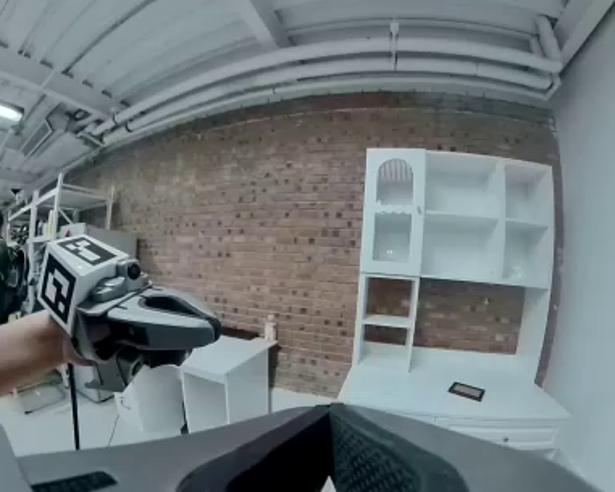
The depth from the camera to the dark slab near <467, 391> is 0.841m.
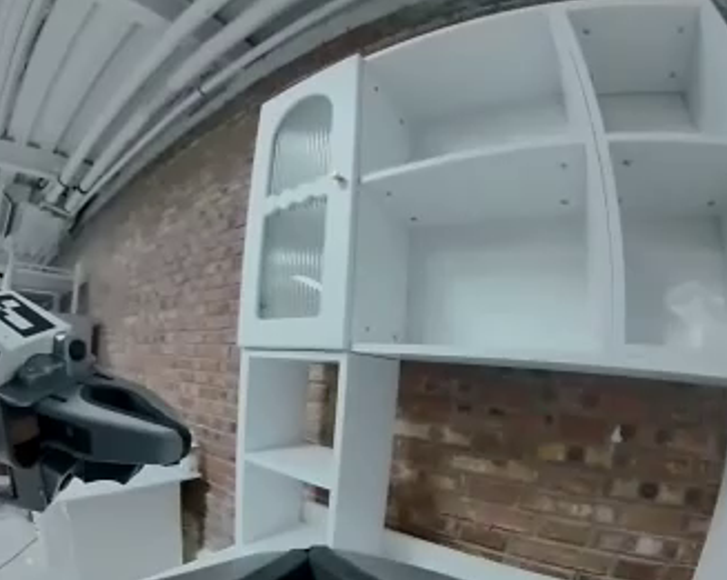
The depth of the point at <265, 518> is 0.694m.
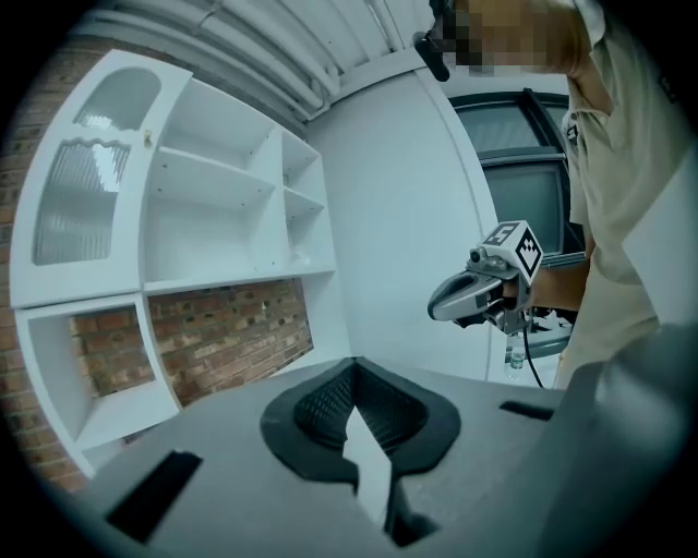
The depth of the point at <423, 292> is 0.902m.
